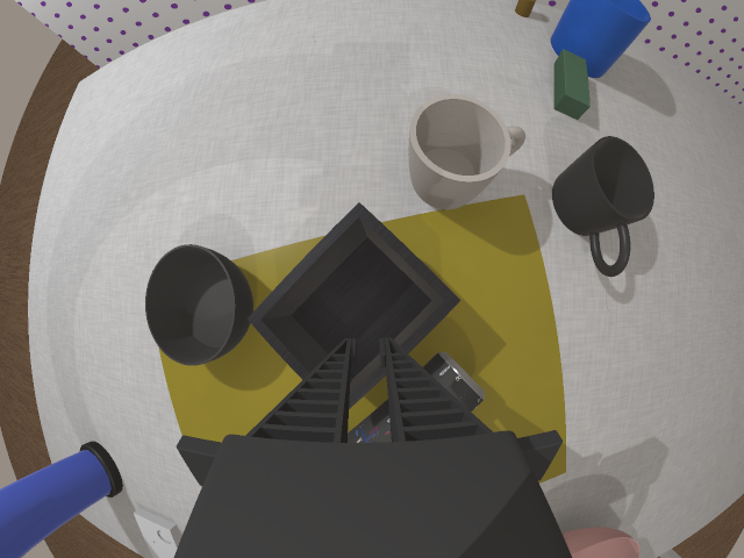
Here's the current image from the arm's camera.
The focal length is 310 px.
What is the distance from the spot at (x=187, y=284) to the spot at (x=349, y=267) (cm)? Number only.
16.8
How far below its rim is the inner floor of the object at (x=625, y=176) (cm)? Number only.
7.1
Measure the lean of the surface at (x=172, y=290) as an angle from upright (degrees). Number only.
13
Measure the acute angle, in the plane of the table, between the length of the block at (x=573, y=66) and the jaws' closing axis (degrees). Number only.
73
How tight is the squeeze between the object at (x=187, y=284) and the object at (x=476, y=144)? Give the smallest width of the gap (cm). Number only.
16.1
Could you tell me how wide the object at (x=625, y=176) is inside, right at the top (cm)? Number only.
6.9
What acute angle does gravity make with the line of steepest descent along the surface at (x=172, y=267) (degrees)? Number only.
6
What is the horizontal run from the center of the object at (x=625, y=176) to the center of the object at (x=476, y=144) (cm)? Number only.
14.4
